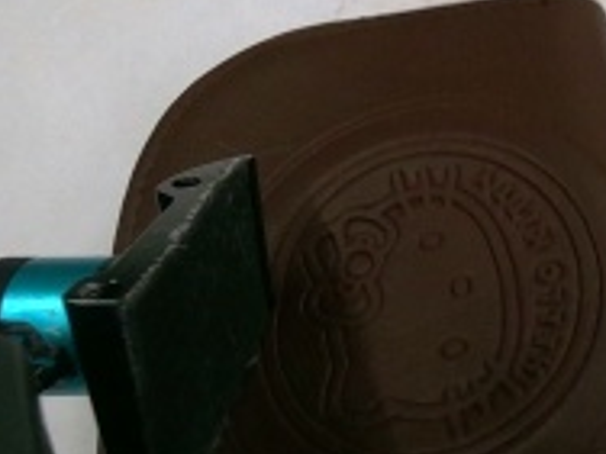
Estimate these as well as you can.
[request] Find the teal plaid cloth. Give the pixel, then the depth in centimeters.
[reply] I don't see the teal plaid cloth anywhere in the frame.
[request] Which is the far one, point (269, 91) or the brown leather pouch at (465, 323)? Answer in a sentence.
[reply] Seen from the camera, of point (269, 91) and the brown leather pouch at (465, 323) the further one is point (269, 91).
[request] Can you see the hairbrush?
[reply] No.
